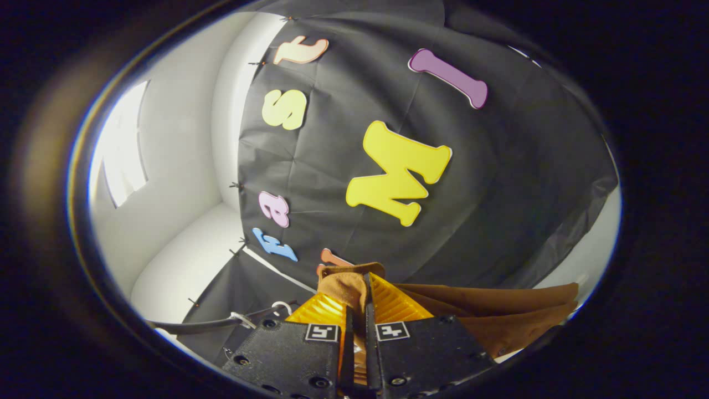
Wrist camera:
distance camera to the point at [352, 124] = 58.9 centimetres.
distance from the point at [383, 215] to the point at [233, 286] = 120.2 centimetres.
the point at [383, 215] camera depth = 67.5 centimetres.
